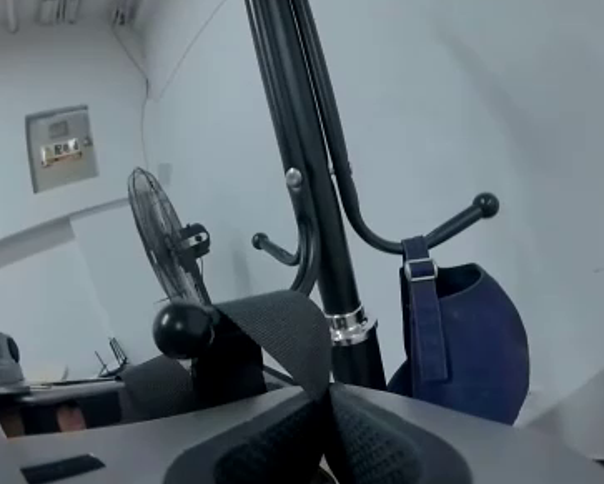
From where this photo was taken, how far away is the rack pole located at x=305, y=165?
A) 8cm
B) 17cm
B) 17cm

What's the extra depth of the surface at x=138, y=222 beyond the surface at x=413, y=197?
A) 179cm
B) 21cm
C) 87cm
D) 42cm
D) 42cm

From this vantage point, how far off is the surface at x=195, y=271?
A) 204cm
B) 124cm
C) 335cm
B) 124cm

